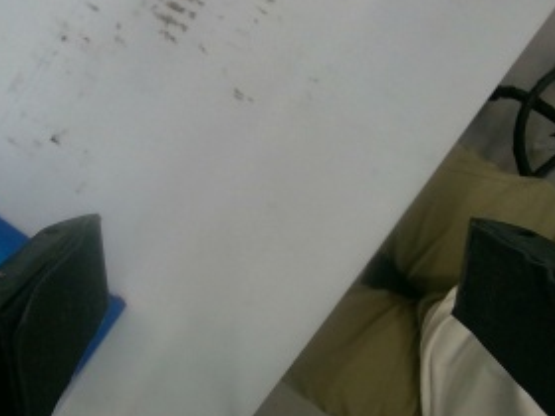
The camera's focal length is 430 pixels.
distance camera the surface at [326, 201]
I need it in cm. No need to be exact. Tell me briefly. It's 35 cm away.
Estimate depth: the surface at [514, 24]. I need it in cm. No need to be exact. Tell me briefly. Its depth is about 35 cm.
What depth does the camera see the surface at [425, 270] at? I need it in cm. No need to be exact. Tell me briefly. 53 cm from the camera.
How far into the scene is the surface at [230, 284], counting from the camera? I need it in cm. No need to be exact. Tell me briefly. Looks like 34 cm.
Which lies at the greater depth: the surface at [191, 276] or the surface at [435, 232]? Tell me briefly. Looks like the surface at [435, 232].
What's the depth of the surface at [165, 145] in this frame? I need it in cm. No need to be exact. Tell me briefly. 33 cm, roughly.
